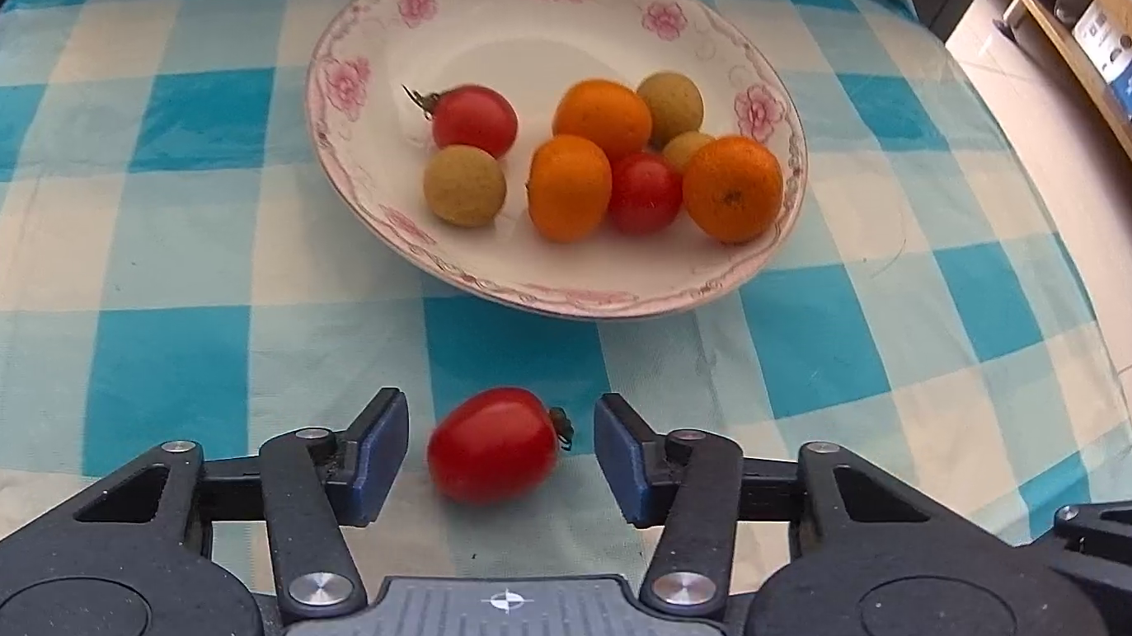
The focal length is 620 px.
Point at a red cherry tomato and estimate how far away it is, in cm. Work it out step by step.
Pixel: (493, 446)
Edge pixels: (473, 395), (520, 494)
Size in pixels = √((520 - 473)² + (494 - 395)²) = 110 px
True size ≈ 2.9 cm
Depth = focal length × true size / size in pixels = 620 × 2.9 / 110 = 16.3 cm
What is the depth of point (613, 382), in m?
0.190
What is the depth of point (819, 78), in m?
0.280
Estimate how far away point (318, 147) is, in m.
0.179
